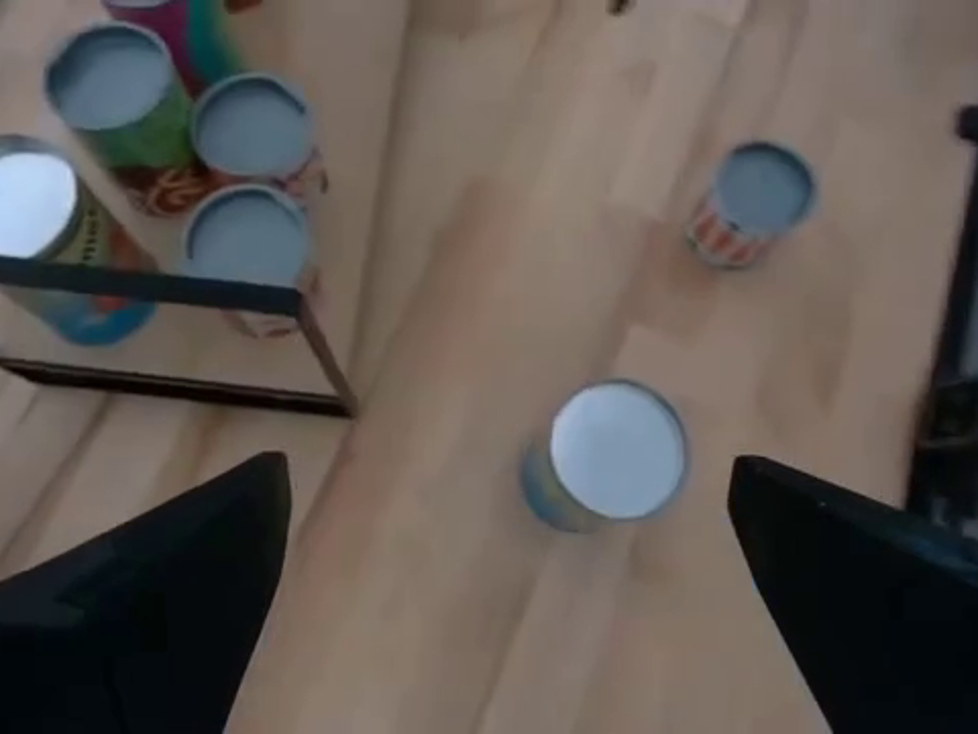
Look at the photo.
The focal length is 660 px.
Prompt: whats the distance to the silver-topped can at pixel (758, 200) from the gripper fingers
In inches, please.
Response: The silver-topped can at pixel (758, 200) is located 14 inches from the end effector's fingertips.

Prompt: whats the distance to the green can at pixel (117, 94) from the gripper fingers
In inches, please.
Response: The green can at pixel (117, 94) is located 13 inches from the end effector's fingertips.

Prompt: whats the distance to the white-topped can at pixel (251, 121) from the gripper fingers
In inches, please.
Response: The white-topped can at pixel (251, 121) is located 12 inches from the end effector's fingertips.

